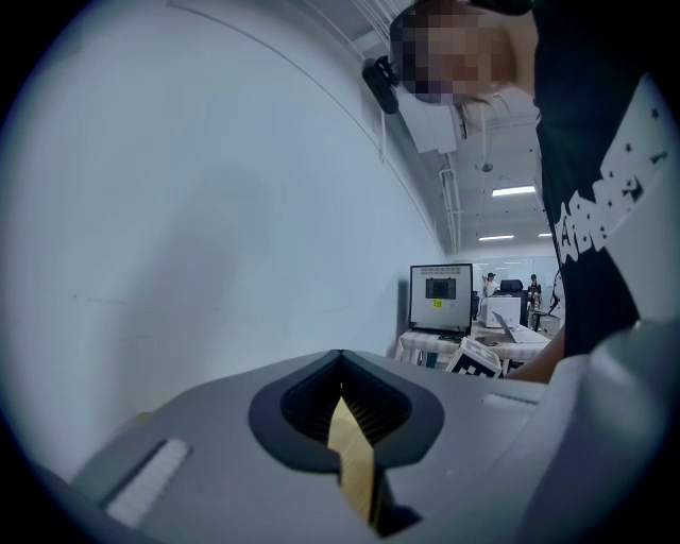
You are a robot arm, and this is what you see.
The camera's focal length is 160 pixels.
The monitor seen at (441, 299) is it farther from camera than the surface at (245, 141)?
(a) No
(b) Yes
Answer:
b
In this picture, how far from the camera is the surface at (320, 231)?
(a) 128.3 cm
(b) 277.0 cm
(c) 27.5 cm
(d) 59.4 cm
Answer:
d
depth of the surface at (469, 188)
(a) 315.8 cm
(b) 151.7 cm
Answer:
a
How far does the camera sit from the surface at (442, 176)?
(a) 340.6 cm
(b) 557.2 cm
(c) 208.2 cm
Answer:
c
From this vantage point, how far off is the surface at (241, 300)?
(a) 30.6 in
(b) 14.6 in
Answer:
b
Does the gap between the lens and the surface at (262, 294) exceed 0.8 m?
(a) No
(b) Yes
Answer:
a
